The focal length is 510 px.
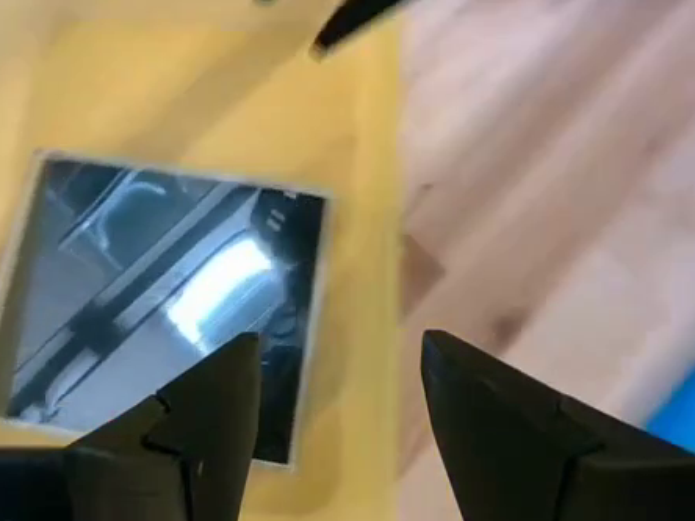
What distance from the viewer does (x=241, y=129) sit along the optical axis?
0.822 ft

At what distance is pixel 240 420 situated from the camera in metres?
0.08

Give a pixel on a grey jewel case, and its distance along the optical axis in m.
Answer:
(147, 301), 0.225 m

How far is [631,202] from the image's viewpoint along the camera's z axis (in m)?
0.26

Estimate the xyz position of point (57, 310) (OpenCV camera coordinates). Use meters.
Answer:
(-0.132, 0.023, 0.219)

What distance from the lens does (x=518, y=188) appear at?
25.9cm

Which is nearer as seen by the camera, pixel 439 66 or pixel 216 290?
pixel 216 290

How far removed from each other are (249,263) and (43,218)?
0.332 feet

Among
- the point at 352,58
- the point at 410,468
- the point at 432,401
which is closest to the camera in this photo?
the point at 432,401

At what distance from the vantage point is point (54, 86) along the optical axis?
0.24 m

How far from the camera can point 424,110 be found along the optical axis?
0.26m

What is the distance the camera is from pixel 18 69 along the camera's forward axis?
244 millimetres

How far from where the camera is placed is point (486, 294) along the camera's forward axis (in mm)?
245

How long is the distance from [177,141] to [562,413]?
22.2 centimetres

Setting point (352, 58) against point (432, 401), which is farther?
point (352, 58)

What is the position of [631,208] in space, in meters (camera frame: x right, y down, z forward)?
(0.139, -0.025, 0.263)

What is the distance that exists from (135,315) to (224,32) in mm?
154

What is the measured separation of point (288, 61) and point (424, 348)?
0.663 ft
